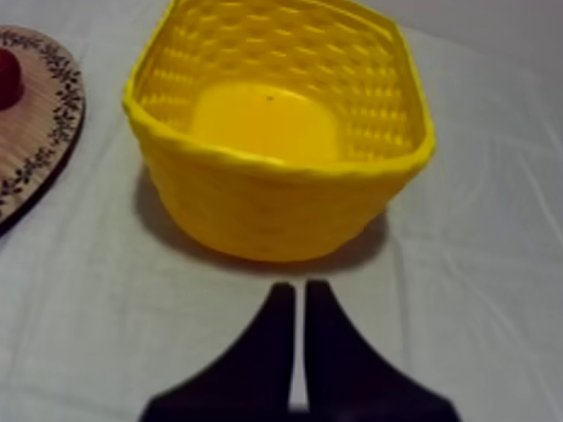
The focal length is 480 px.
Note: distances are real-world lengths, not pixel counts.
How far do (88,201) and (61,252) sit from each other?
0.148 ft

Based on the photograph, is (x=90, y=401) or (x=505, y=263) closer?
(x=90, y=401)

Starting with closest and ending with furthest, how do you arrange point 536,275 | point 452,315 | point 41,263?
point 41,263
point 452,315
point 536,275

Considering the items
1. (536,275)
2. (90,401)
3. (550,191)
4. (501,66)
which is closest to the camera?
(90,401)

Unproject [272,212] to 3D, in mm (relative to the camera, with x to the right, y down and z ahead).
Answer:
(-4, 1, 254)

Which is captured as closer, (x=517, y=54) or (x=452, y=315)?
(x=452, y=315)

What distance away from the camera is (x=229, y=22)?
37.4cm

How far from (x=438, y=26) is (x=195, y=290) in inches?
19.77

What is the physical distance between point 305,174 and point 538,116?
0.44m

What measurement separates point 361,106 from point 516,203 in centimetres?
17.5

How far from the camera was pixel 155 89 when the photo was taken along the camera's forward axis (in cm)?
29.3

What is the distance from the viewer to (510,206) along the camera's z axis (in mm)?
401

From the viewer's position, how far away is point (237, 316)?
281 mm

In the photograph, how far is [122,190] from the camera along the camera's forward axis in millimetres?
324

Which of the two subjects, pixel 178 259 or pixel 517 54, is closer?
pixel 178 259

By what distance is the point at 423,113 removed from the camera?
0.923 feet

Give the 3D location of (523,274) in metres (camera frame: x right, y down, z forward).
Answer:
(0.198, 0.053, 0.351)

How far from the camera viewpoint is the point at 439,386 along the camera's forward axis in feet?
0.90

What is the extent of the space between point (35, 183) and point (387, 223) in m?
0.26

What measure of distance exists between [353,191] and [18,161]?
0.24 meters

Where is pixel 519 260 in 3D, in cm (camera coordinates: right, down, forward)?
(19.9, 4.2, 35.9)

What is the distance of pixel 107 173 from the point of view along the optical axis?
33.1 cm

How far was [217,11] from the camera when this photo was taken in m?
0.36
